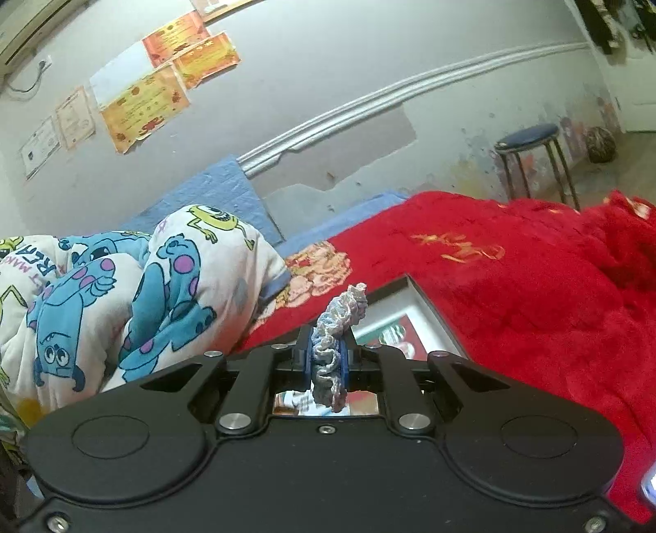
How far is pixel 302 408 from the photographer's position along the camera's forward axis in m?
0.28

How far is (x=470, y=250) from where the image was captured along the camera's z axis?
0.38m

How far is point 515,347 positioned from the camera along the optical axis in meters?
0.21

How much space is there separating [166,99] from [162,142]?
0.632 ft

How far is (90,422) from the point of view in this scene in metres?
0.04

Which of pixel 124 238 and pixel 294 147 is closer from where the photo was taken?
pixel 124 238

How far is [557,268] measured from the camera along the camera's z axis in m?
0.23

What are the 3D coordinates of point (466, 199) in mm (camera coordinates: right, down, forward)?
(305, -127, 610)

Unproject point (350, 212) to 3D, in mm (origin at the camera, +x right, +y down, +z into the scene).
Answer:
(82, -154, 1030)

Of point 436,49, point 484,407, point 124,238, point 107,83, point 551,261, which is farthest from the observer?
point 436,49

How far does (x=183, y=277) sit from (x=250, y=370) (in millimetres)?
414

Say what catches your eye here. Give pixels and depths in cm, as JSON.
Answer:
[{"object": "blue stool", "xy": [529, 137], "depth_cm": 92.0}, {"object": "ruffled scrunchie", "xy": [338, 328], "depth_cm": 12.2}]

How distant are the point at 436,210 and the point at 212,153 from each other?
920 millimetres

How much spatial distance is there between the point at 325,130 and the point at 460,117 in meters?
0.67

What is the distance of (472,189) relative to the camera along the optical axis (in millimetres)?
1332

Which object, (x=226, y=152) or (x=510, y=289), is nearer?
(x=510, y=289)

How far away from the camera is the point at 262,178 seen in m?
1.18

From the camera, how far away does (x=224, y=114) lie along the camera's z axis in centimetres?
109.8
